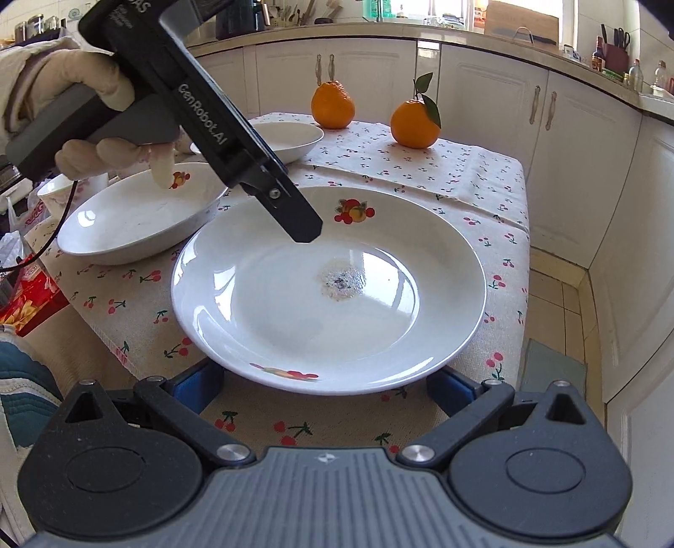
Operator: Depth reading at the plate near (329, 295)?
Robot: 19.0 cm
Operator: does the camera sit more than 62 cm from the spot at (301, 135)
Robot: no
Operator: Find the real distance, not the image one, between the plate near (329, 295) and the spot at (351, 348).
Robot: 4.2 cm
